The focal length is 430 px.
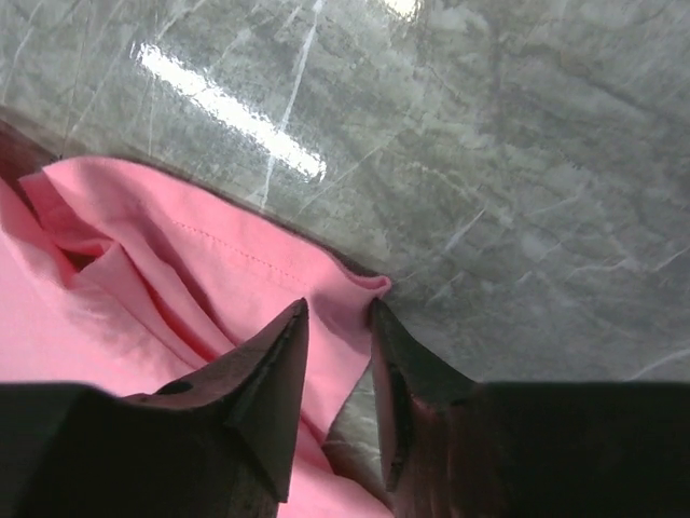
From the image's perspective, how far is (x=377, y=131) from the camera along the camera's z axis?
125 millimetres

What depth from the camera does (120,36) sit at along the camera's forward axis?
133mm

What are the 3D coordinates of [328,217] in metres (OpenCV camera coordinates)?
(-0.008, -0.013, 0.142)

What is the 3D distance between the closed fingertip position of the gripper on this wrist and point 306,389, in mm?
46

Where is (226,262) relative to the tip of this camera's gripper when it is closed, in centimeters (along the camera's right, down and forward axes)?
(-4.1, -1.6, 0.7)

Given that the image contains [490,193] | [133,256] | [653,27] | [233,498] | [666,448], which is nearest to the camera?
[666,448]

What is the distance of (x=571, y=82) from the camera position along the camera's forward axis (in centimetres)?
10.7

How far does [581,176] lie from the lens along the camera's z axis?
0.116m

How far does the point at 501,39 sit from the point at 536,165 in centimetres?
3.4

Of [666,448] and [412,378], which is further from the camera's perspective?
[412,378]

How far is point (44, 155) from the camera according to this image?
16.2 cm

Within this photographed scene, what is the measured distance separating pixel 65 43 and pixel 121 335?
0.100 meters

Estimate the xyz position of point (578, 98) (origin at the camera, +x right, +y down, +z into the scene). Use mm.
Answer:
(58, -41, 108)

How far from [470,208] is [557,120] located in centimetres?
3.3

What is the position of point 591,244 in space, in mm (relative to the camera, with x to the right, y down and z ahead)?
(69, -4, 123)

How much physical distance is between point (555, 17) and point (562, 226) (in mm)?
55

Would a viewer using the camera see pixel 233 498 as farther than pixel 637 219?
No

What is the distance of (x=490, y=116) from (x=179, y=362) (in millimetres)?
139

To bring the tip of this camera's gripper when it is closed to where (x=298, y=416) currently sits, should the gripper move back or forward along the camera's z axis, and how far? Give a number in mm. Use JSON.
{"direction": "back", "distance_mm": 28}

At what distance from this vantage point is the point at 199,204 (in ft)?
0.488

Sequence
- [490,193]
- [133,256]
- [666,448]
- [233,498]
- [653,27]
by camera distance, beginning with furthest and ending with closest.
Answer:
[133,256], [490,193], [653,27], [233,498], [666,448]

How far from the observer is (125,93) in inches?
5.56

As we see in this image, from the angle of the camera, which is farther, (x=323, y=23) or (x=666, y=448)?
(x=323, y=23)

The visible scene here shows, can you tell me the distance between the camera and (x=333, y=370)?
167 millimetres

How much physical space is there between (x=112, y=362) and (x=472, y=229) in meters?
0.140

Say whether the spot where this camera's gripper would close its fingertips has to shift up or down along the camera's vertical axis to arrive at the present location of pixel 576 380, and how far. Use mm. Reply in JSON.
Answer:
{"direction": "down", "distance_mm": 24}

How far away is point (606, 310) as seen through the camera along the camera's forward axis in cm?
13.0
